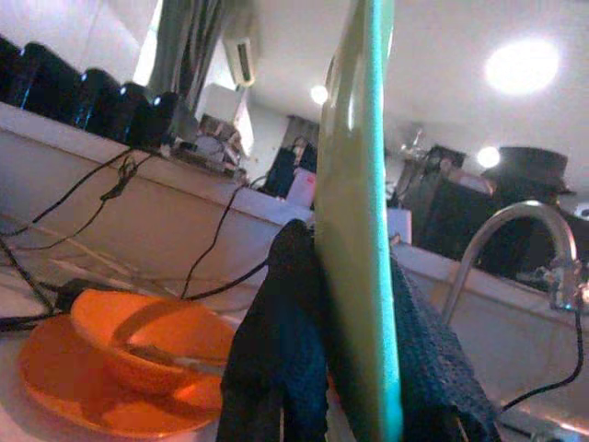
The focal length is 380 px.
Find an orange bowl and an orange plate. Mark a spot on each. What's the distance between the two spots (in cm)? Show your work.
Orange bowl: pixel (115, 321), depth ≈ 41.8 cm
Orange plate: pixel (111, 410), depth ≈ 31.5 cm
Gap in the image plane ≈ 6.7 cm
Depth gap = 41.8 − 31.5 = 10.3 cm
Straight-line distance = √(gap in the image plane² + depth gap²) = √(6.7² + 10.3²) = 12.3 cm
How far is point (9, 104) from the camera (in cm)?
55.4
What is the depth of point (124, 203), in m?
0.569
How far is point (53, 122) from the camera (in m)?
0.542
